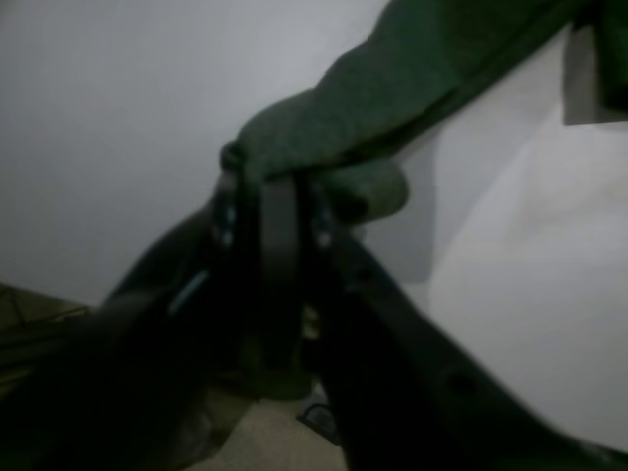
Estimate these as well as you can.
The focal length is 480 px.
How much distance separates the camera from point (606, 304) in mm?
201 millimetres
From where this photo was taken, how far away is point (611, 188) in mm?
203 millimetres
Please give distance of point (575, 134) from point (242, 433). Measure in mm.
880 millimetres
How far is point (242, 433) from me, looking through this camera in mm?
934 millimetres
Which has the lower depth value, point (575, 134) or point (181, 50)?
point (575, 134)
